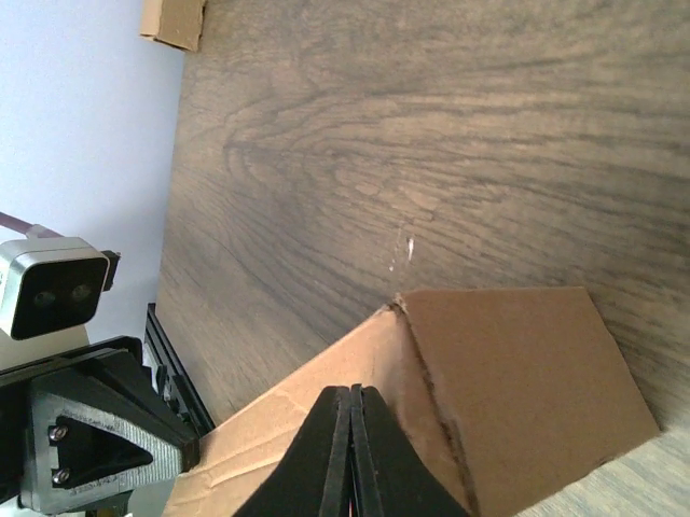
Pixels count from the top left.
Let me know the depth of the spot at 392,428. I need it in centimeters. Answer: 7.2 cm
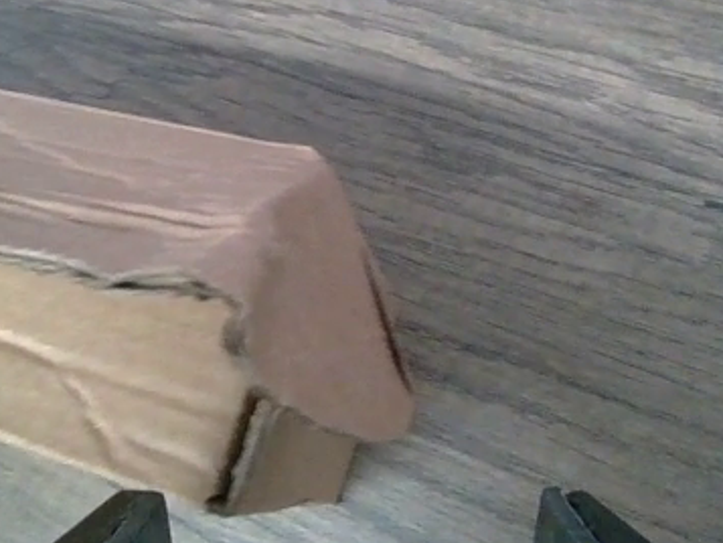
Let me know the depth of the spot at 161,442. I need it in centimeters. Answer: 10.8 cm
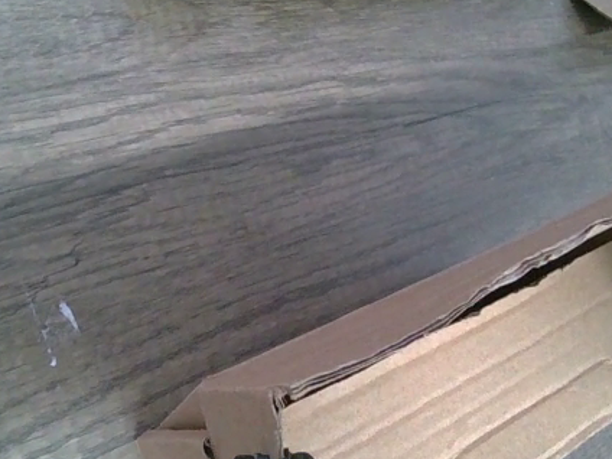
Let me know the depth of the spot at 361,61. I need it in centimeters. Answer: 30.2 cm
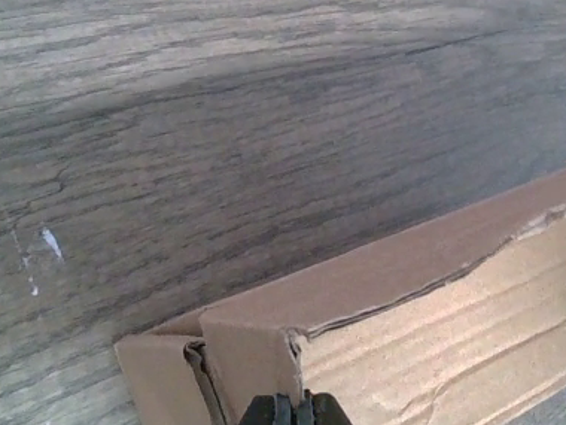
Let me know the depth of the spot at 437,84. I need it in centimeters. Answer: 29.6 cm
